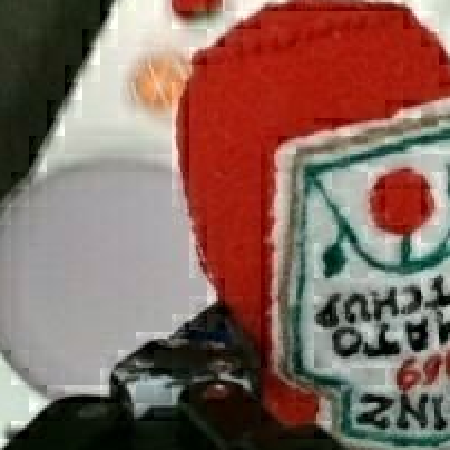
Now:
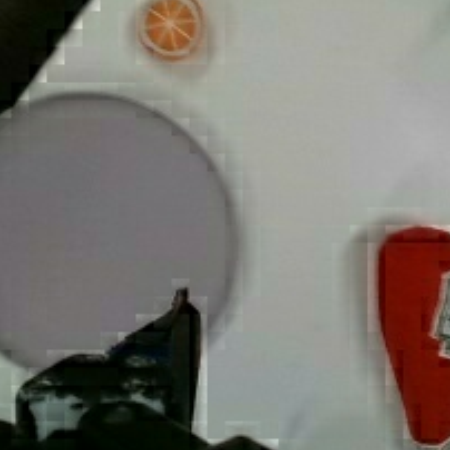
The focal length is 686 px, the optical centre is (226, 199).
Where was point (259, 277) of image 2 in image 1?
hidden
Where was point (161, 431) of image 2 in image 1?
on the gripper
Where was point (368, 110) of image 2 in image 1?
hidden
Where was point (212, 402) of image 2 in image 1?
hidden
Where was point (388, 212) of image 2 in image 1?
hidden
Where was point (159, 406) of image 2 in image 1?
on the gripper
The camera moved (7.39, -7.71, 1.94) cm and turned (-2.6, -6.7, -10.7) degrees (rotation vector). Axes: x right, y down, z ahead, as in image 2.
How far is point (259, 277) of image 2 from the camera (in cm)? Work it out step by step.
Match in image 1: hidden, so can't triangulate
Depth by eye ~ 51.8 cm
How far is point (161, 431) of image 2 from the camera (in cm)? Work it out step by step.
Match in image 1: it moves with the camera, so can't triangulate
Depth by eye ~ 9.8 cm
